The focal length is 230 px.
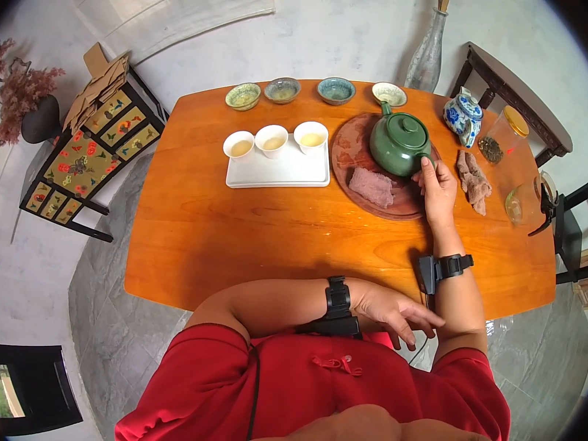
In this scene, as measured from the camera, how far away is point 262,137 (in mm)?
415

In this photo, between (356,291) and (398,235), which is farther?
(398,235)

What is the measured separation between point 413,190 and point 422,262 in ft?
0.49

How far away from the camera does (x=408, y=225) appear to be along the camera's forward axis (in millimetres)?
390

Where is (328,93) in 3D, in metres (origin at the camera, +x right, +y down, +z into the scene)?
(0.088, -0.310, 0.484)

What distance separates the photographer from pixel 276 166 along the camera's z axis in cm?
43.3

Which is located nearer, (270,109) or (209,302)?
(209,302)

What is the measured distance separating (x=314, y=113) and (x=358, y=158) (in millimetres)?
165

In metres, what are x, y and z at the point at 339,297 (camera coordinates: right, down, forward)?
(0.065, 0.110, 0.307)

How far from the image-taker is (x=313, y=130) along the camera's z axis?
40.2 centimetres

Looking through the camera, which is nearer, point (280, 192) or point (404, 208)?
point (404, 208)

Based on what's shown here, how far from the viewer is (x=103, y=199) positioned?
1358 mm

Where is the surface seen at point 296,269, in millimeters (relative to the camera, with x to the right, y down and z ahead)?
(4, 86, 389)

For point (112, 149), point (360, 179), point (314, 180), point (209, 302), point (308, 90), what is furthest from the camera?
point (112, 149)

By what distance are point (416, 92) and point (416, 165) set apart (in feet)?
1.01

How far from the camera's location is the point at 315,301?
0.31m

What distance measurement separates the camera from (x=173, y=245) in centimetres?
42.6

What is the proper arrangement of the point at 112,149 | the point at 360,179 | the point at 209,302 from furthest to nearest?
the point at 112,149, the point at 360,179, the point at 209,302

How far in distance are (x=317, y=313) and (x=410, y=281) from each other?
0.607 feet

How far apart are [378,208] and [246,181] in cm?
25.7

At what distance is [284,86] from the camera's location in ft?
1.63

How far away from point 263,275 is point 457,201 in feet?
1.41

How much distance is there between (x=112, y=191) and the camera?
4.538ft
